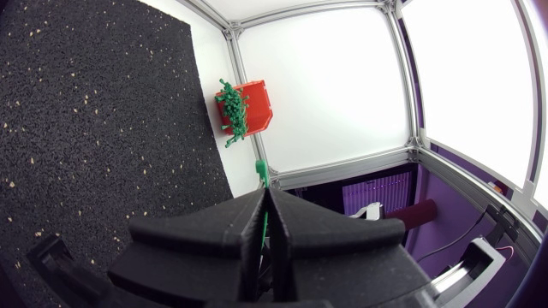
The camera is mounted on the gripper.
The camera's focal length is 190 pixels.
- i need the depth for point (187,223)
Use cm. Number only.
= 4.4
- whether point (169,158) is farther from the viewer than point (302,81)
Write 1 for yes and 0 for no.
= 0
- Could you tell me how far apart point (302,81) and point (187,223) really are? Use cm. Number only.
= 80.7
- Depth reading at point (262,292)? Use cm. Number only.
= 23.2
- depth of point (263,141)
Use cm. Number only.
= 87.6
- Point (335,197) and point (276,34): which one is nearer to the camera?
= point (276,34)
